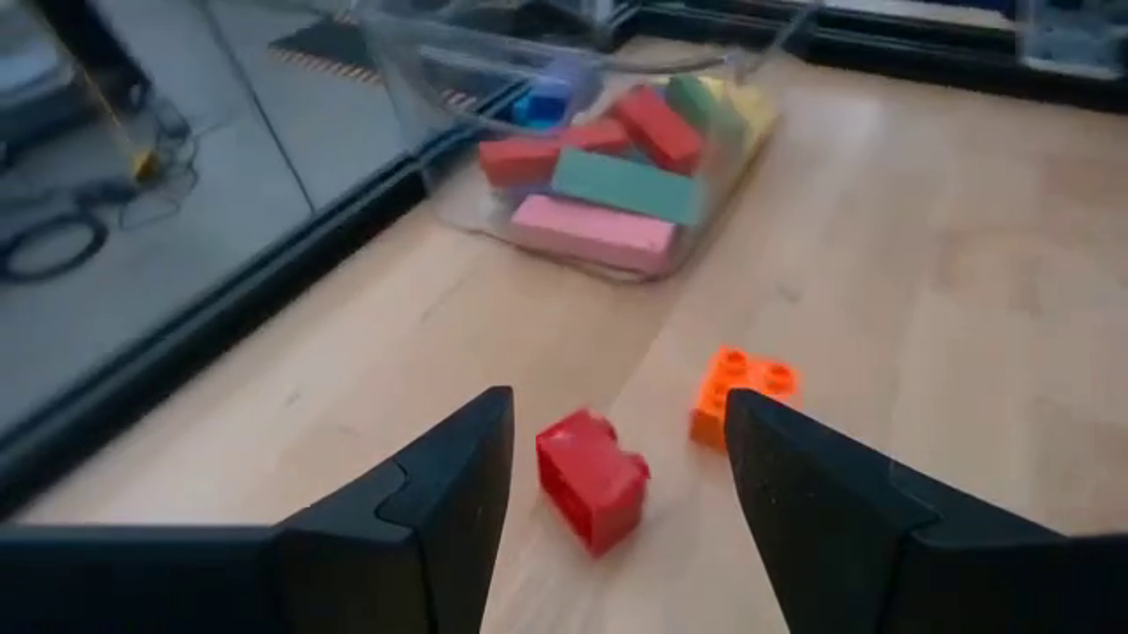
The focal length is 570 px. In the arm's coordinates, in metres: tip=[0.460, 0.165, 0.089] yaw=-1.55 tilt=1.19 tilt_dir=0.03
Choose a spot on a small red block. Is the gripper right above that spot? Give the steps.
Small red block: pixel (591, 479)
Going straight down, the gripper lands at: (611, 612)
Gap right in the picture ≈ -0.005 m
Gap up in the picture ≈ 0.025 m
Picture right, in the arm's axes = (cos(yaw), sin(yaw)) = (cos(-1.55), sin(-1.55)) = (0.021, -1.000)
Picture up, in the arm's axes = (-sin(yaw), cos(yaw)) = (1.000, 0.021)
Move = gap right × picture right + gap up × picture up = -0.005 × (0.021, -1.000) + 0.025 × (1.000, 0.021) = (0.025, 0.006) m
New position = tip + move = (0.460, 0.165) + (0.025, 0.006) = (0.485, 0.171) m
Distance to move = √(0.025² + 0.006²) = 0.026 m
Lined up (within 0.02 m)? 0.026 ≥ 0.02, so no
